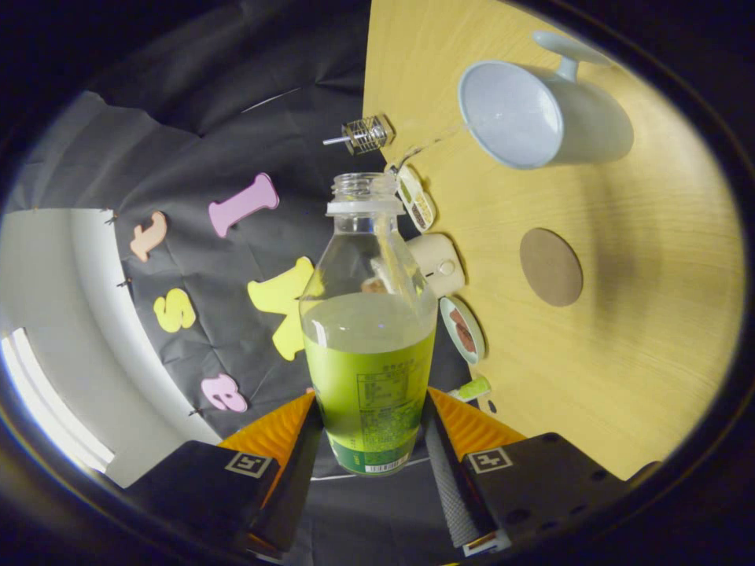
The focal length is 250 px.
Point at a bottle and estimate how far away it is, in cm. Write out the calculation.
Pixel: (367, 301)
Edge pixels: (302, 324), (435, 324)
Span in pixels = 435 − 302 = 133 px
Actual span ≈ 5.3 cm
Depth = focal length × actual span ÷ span in pixels = 250 × 5.3 ÷ 133 = 10.0 cm
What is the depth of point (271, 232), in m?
0.799
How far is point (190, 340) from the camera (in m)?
0.875
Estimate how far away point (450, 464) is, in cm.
6.4
